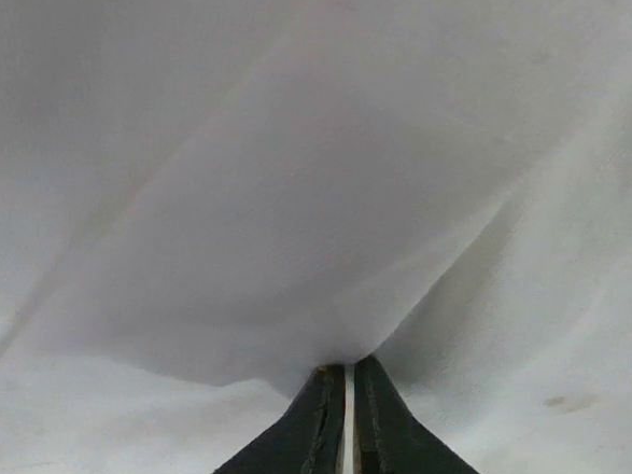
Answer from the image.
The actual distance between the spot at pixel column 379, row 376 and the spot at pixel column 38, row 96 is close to 71 millimetres.
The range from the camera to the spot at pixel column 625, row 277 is 124 millimetres.
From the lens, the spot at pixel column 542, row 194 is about 110 millimetres away.
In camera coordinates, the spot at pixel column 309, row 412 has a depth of 106 millimetres.
